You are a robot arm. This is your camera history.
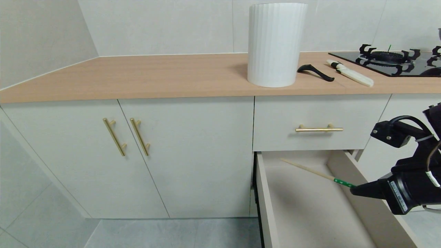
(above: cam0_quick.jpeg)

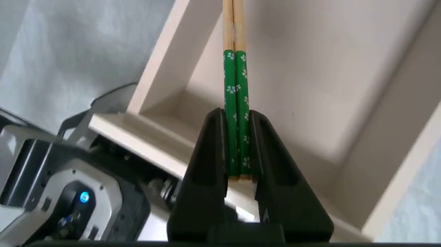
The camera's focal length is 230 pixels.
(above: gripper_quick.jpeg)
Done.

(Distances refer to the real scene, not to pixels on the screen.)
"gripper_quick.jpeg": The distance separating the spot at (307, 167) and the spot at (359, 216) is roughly 5.3 inches.
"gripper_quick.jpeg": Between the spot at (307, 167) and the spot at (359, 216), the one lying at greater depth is the spot at (307, 167).
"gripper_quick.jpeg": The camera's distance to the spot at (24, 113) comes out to 38.9 inches.
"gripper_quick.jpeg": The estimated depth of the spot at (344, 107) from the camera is 15.6 inches.
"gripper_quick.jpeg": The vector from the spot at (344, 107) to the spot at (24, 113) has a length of 48.6 inches.
